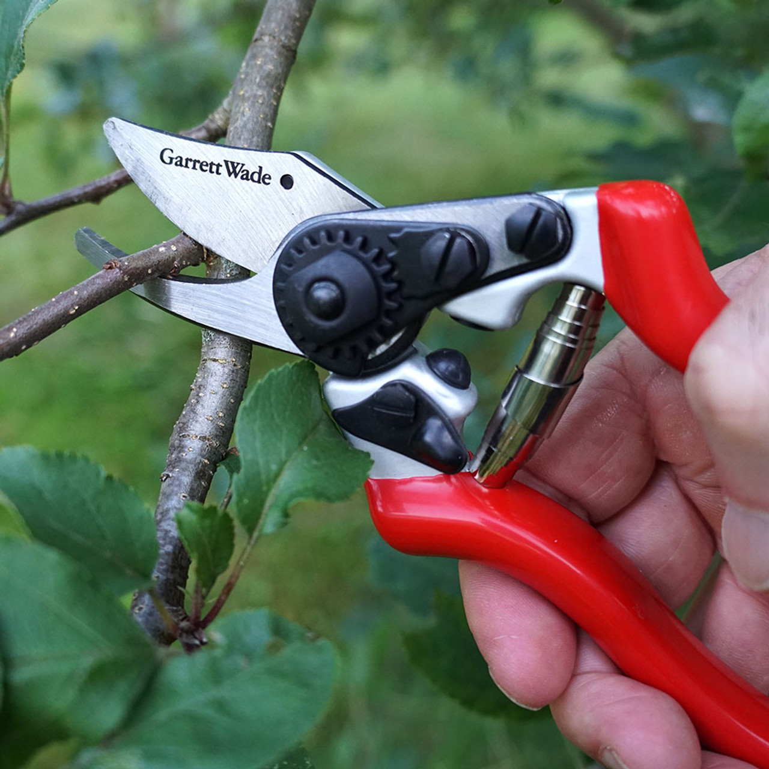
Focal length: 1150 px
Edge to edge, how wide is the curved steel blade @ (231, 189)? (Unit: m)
A grasp on the curved steel blade @ (231, 189) requires a jaw opening of about 0.024 m.
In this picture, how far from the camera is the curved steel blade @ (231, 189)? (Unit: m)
The range from the camera to the curved steel blade @ (231, 189) is 0.267 m.
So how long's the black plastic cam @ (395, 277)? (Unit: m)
The estimate for the length of the black plastic cam @ (395, 277) is 0.068 m.
